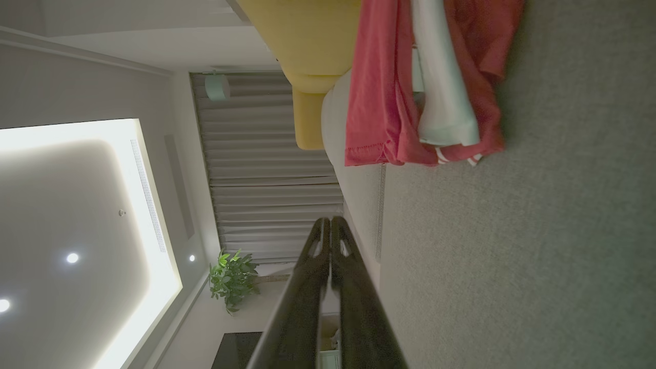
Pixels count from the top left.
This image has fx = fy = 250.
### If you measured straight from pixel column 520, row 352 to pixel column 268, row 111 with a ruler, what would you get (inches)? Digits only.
148.3

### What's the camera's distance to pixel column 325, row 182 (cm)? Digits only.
389.3

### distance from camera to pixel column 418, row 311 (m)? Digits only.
0.257

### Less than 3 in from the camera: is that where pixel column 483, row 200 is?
No.

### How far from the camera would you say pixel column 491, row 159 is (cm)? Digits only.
15.2

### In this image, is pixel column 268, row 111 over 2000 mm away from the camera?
Yes.

